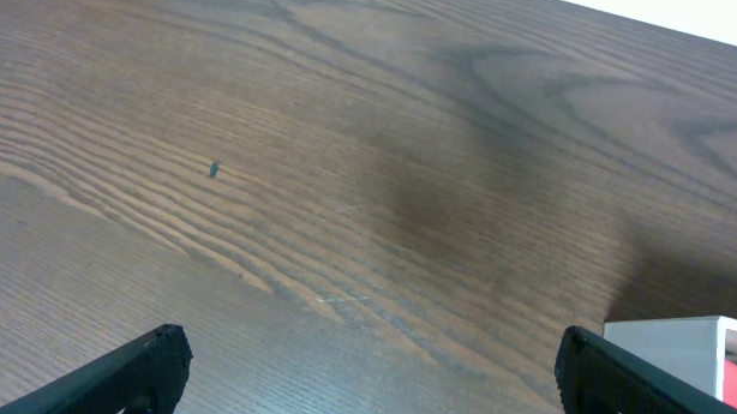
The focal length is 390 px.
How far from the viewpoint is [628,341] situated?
25.9 centimetres

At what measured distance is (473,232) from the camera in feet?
1.00

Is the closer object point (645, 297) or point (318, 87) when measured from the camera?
point (645, 297)

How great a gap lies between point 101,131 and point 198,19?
0.468 ft

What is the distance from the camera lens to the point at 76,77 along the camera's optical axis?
0.37 metres

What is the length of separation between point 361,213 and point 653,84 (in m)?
0.28

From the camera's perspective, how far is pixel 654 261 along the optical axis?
0.960 ft

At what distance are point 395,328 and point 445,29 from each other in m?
0.27

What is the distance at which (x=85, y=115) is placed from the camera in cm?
35.4

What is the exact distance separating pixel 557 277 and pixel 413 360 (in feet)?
0.41

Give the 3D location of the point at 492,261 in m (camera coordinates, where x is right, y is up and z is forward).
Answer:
(0.095, -0.041, 0.298)

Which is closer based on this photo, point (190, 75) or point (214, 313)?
point (214, 313)

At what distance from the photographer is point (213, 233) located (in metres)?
0.31

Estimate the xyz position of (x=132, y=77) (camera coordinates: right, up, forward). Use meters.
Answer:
(-0.223, 0.122, 0.365)

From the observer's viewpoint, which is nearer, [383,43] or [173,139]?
[173,139]

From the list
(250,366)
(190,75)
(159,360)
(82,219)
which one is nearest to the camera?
(159,360)

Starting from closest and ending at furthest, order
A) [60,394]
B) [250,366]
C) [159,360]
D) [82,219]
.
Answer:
[60,394] → [159,360] → [250,366] → [82,219]

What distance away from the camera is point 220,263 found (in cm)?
30.6

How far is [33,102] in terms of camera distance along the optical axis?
361mm

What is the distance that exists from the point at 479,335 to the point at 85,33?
46.2 cm

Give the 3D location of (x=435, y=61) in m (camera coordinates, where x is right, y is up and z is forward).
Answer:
(0.061, 0.133, 0.356)

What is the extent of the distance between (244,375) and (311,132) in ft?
0.65

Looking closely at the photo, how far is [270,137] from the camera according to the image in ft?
1.11
